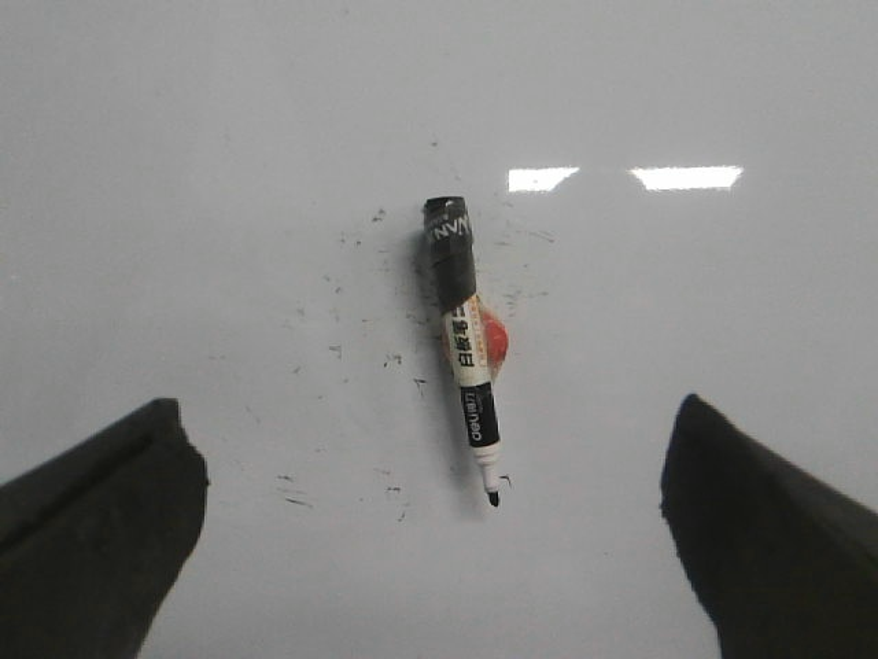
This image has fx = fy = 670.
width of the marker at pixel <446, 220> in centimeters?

1.6 cm.

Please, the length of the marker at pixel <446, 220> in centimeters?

14.2 cm.

